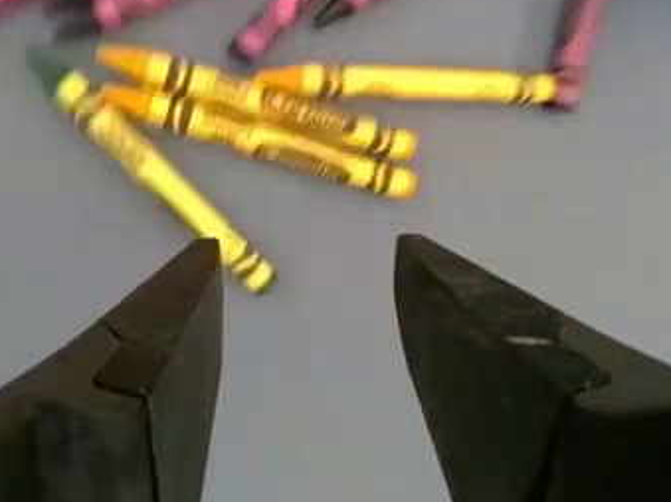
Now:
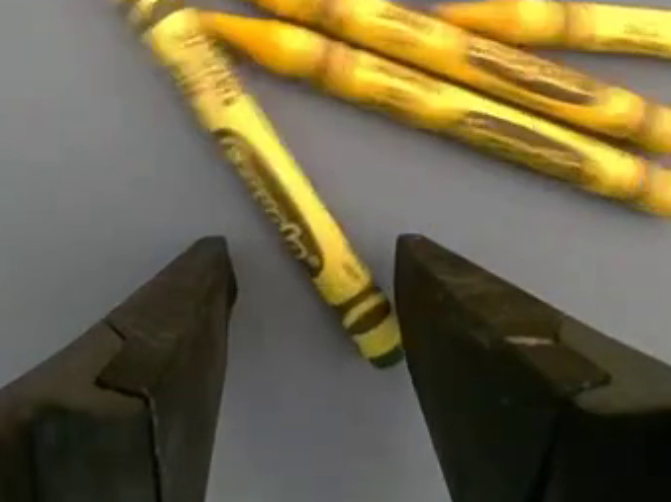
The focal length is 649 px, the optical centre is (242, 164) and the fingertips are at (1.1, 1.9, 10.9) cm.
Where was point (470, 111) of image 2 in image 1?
[273, 141]
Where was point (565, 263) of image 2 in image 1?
[333, 233]
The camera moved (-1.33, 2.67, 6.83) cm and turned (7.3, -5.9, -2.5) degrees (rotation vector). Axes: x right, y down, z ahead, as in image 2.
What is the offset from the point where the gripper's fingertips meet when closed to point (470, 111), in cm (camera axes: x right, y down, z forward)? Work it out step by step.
Same point in image 1: (273, 141)
Lens distortion: small
Without the rotation = (273, 141) rotated by (-7.3, 5.9, 2.5) degrees = (340, 227)
Parallax in x = 340 − 470 = -130 px
Pixels from centre = 340 − 242 = 98 px
Depth = (focal length × move right − pixels from centre × move ahead) / parallax = (649 × (-1.33) − 98 × 6.83) / (-130) = (-863.17 − 669.34) / (-130) = -1532.51 / (-130) = 11.8 cm
Right of the camera = (x − centre x) × depth / focal length = (470 − 242) × 11.8 / 649 = 4.1 cm
Down from the camera = (y − centre y) × depth / focal length = (111 − 164) × 11.8 / 649 = -1.0 cm
Offset = (right, down, depth) − fingertips = (4.1, -1.0, 11.8) − (1.1, 1.9, 10.9) = (3.0, -2.9, 0.9) cm
Between the fingers? no
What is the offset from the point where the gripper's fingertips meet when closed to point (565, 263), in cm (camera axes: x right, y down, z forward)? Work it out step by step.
Same point in image 1: (333, 233)
Lens distortion: small
Without the rotation = (333, 233) rotated by (-7.3, 5.9, 2.5) degrees = (400, 326)
Parallax in x = 400 − 565 = -165 px
Pixels from centre = 400 − 242 = 158 px
Depth = (focal length × move right − pixels from centre × move ahead) / parallax = (649 × (-1.33) − 158 × 6.83) / (-165) = (-863.17 − 1079.14) / (-165) = -1942.31 / (-165) = 11.8 cm
Right of the camera = (x − centre x) × depth / focal length = (565 − 242) × 11.8 / 649 = 5.9 cm
Down from the camera = (y − centre y) × depth / focal length = (263 − 164) × 11.8 / 649 = 1.8 cm
Offset = (right, down, depth) − fingertips = (5.9, 1.8, 11.8) − (1.1, 1.9, 10.9) = (4.8, -0.1, 0.9) cm
Between the fingers? maybe
